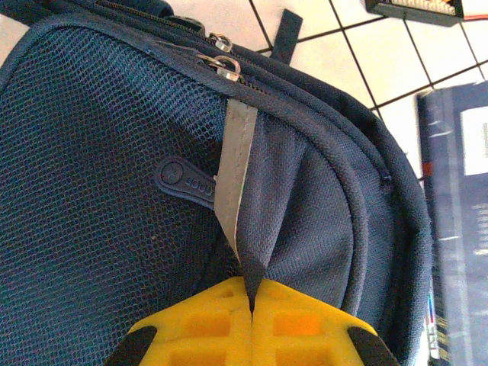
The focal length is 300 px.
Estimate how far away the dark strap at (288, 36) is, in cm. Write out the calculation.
Physical size ≈ 2.4 cm
Edge pixels: (276, 33), (297, 39)
Size in pixels = sqrt((297 - 276)^2 + (39 - 33)^2) = 22 px
Distance = focal length * physical size / size in pixels = 300 * 2.4 / 22 = 32.7 cm
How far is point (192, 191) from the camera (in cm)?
9.3
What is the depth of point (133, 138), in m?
0.103
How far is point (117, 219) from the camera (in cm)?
10.2
